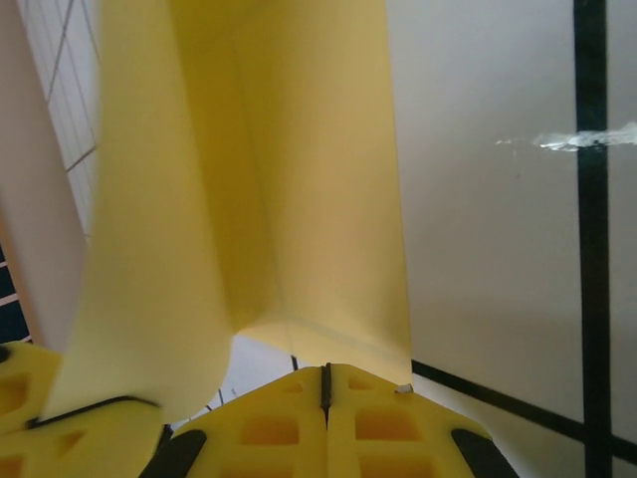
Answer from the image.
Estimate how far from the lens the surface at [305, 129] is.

I'd say 4.3 in.

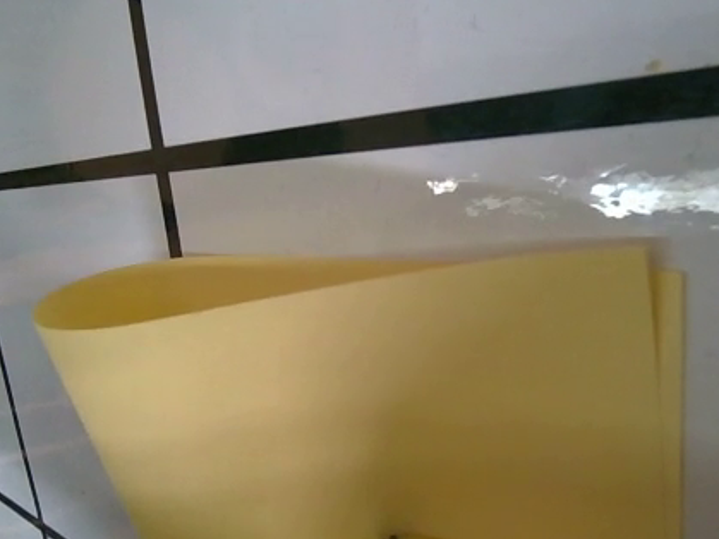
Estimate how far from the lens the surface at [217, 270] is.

I'd say 4.1 in.

